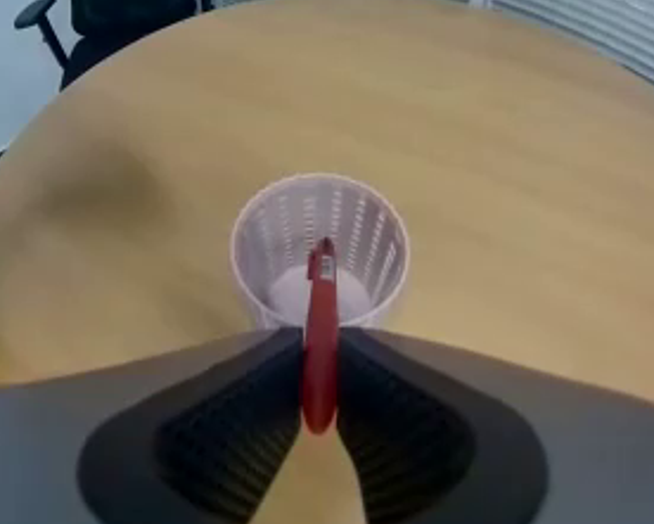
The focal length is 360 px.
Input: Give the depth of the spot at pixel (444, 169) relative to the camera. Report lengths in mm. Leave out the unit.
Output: 340
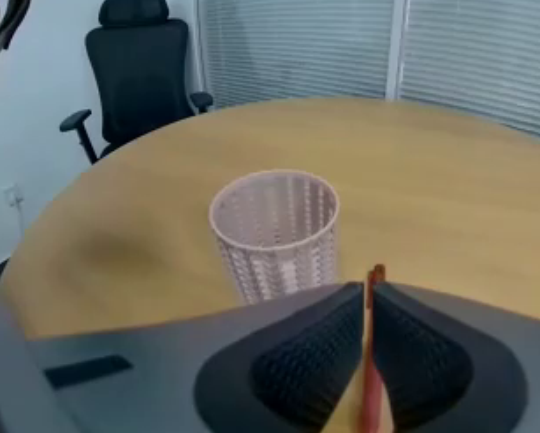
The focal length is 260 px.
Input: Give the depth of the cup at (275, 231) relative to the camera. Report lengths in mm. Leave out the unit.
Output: 242
